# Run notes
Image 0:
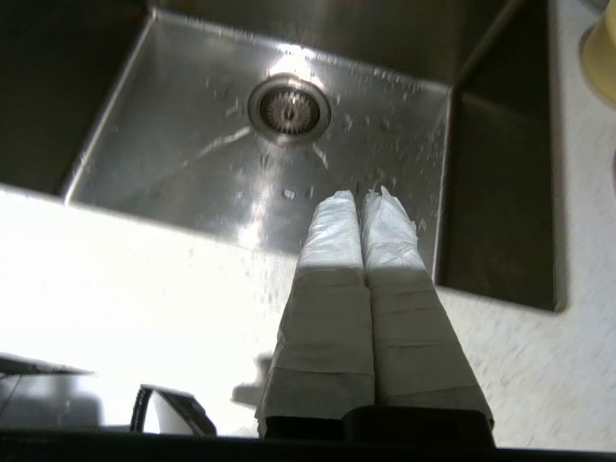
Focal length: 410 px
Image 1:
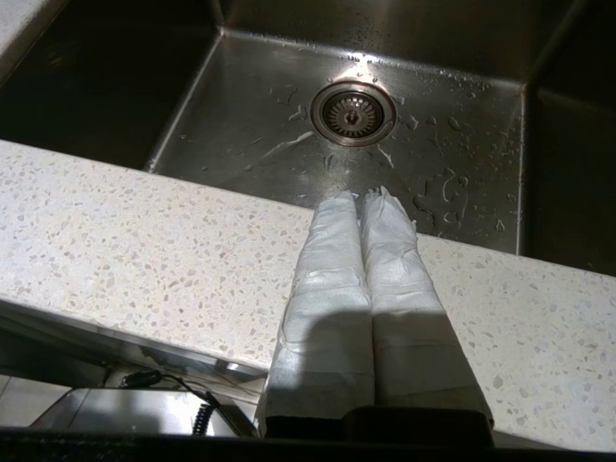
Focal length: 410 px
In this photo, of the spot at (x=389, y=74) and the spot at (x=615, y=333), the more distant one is the spot at (x=389, y=74).
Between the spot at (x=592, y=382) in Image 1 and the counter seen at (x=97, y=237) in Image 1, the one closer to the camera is the spot at (x=592, y=382) in Image 1.
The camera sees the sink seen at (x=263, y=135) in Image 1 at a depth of 57.3 centimeters.
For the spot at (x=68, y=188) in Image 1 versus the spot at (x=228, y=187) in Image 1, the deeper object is the spot at (x=228, y=187) in Image 1.
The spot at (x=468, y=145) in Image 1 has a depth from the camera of 56.4 centimeters.
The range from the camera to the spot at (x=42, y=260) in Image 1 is 24.4 centimeters.
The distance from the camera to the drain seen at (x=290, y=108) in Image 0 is 60.7 centimeters.
